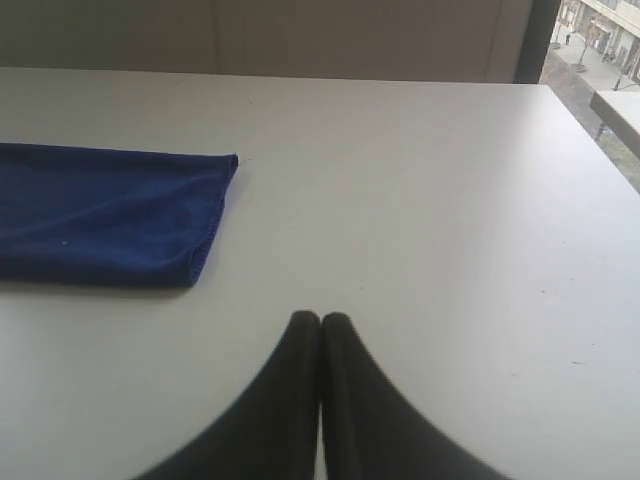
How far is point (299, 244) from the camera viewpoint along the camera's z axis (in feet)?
1.295

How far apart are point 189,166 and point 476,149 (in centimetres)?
29.8

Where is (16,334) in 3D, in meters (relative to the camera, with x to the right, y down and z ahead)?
(-0.194, 0.074, 0.319)

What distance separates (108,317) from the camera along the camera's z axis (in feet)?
1.087

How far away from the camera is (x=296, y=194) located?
455 mm

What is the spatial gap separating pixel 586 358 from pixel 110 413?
11.12 inches

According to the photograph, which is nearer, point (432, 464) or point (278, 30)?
point (432, 464)

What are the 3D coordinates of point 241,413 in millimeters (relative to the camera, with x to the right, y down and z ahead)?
(-12, 29, 74)

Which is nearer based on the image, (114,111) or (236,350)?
(236,350)

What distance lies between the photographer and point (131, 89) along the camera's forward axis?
25.82 inches

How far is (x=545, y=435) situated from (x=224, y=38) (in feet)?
2.453

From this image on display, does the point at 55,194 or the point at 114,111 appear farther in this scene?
the point at 114,111

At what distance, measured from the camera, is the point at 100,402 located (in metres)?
0.280

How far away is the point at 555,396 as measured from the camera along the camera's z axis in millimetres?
286

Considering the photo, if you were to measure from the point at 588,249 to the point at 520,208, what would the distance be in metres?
0.067

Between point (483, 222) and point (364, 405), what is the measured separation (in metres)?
0.371

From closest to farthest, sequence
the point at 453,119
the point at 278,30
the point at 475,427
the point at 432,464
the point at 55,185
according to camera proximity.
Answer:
1. the point at 432,464
2. the point at 475,427
3. the point at 55,185
4. the point at 453,119
5. the point at 278,30

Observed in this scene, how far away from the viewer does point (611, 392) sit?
0.288m

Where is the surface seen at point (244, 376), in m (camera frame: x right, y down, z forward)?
(-0.044, 0.094, 0.294)

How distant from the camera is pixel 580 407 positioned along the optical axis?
28.0cm

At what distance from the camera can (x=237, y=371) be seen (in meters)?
0.297

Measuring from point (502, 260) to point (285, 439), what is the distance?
13.69 inches

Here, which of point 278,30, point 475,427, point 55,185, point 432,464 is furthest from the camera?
point 278,30
